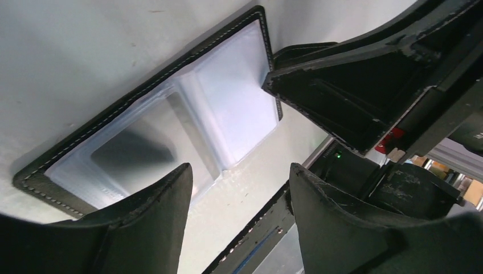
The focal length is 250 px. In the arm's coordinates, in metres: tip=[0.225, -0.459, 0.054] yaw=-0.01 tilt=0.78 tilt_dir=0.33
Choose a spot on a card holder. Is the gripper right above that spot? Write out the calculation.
Card holder: pixel (142, 94)
Where the gripper would land: (207, 142)
Gap right in the picture ≈ -0.033 m
Gap up in the picture ≈ 0.047 m
Picture right, in the arm's axes = (cos(yaw), sin(yaw)) = (cos(-0.01), sin(-0.01)) = (1.000, -0.010)
Picture up, in the arm's axes = (-sin(yaw), cos(yaw)) = (0.010, 1.000)
Move = gap right × picture right + gap up × picture up = -0.033 × (1.000, -0.010) + 0.047 × (0.010, 1.000) = (-0.033, 0.047) m
New position = tip + move = (0.225, -0.459) + (-0.033, 0.047) = (0.192, -0.412) m
Distance to move = √((-0.033)² + 0.047²) = 0.057 m
Lined up (within 0.02 m)? 0.057 ≥ 0.02, so no
